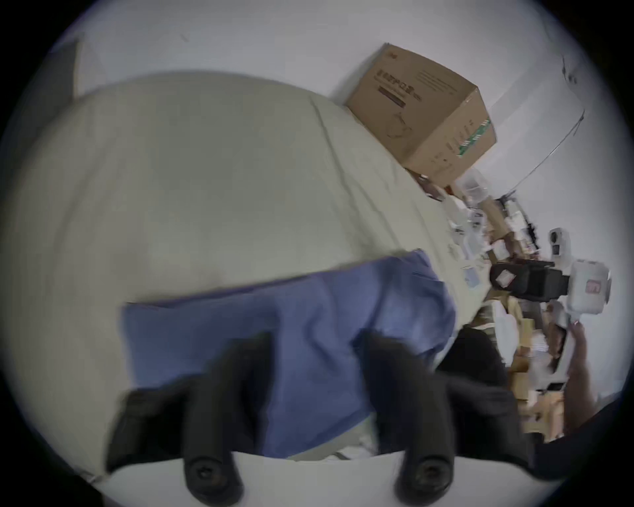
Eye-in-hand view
> Is it more than 30 centimetres from the camera to point x=389, y=192?
Yes.
> Is it more than 60 centimetres from the camera to point x=245, y=109?
No.
> Is it more than 80 centimetres from the camera to point x=316, y=129?
No.
